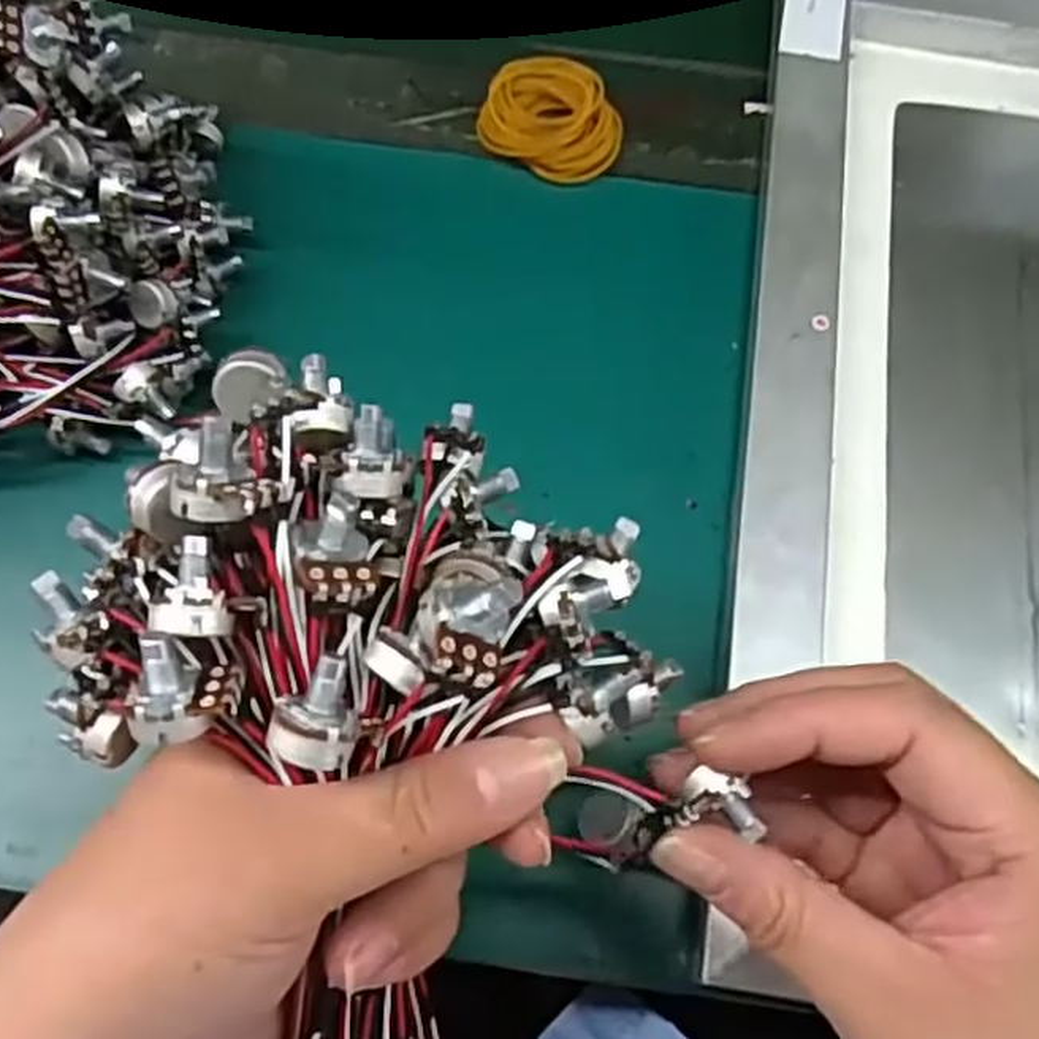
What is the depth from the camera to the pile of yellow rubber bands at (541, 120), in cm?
40.6
